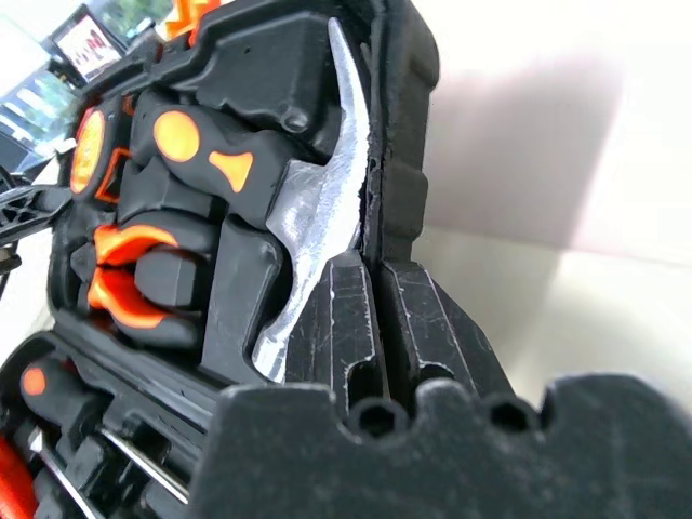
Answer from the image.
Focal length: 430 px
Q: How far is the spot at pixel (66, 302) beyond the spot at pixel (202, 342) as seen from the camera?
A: 2.2 inches
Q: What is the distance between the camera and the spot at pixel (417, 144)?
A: 4.3 inches
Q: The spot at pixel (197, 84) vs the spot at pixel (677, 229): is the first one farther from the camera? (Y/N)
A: Y
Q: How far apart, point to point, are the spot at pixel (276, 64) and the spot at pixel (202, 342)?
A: 3.8 inches
